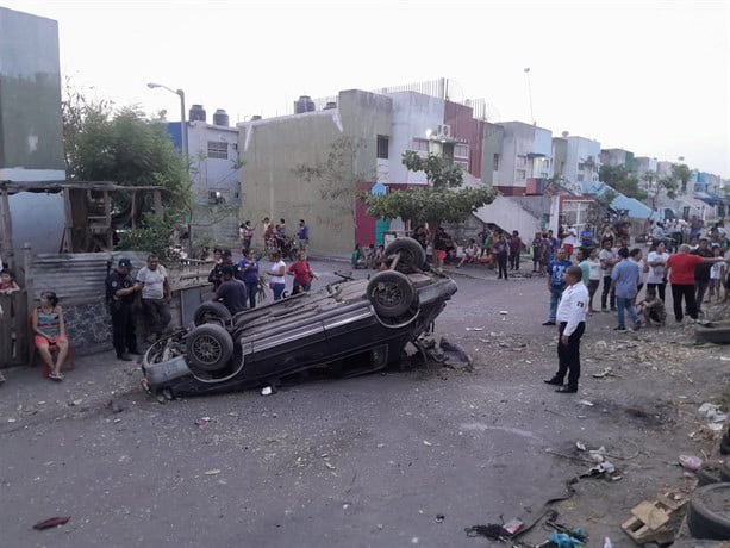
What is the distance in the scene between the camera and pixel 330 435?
20.6 ft

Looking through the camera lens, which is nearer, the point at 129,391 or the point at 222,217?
the point at 129,391

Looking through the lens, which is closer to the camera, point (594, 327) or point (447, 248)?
point (594, 327)

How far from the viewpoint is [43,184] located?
1057 cm

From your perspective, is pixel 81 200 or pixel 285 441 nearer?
pixel 285 441

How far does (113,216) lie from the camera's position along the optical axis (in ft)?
45.0

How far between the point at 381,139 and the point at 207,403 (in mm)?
19696

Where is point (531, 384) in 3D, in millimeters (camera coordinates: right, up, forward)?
(2225, -1470, 7924)

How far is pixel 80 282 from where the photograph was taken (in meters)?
9.57

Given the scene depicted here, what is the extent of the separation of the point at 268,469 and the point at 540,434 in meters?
2.82

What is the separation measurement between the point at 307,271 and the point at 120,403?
495 centimetres

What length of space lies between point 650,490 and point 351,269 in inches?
628

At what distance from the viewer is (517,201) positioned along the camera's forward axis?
1063 inches

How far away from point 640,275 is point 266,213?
19.8 meters

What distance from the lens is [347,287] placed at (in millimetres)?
9093

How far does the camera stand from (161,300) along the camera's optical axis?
9.86m

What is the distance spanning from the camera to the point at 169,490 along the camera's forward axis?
520cm

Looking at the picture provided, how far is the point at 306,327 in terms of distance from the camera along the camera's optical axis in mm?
7581

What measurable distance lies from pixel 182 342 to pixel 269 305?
1433 mm

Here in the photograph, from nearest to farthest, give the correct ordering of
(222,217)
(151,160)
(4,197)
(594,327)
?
(4,197) < (594,327) < (151,160) < (222,217)

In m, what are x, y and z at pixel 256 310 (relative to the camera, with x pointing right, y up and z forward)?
(-1.64, -0.55, 8.97)

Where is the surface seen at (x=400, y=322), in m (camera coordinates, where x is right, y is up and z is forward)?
(0.47, -0.63, 7.73)

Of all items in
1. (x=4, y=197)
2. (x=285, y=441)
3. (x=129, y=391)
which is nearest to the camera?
(x=285, y=441)
